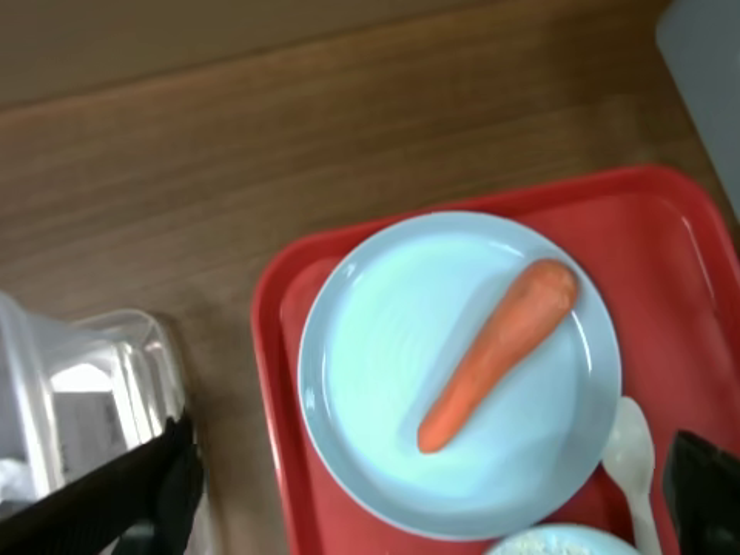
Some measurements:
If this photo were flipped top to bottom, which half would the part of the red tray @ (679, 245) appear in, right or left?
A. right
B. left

A.

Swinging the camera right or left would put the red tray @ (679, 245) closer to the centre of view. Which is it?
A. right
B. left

A.

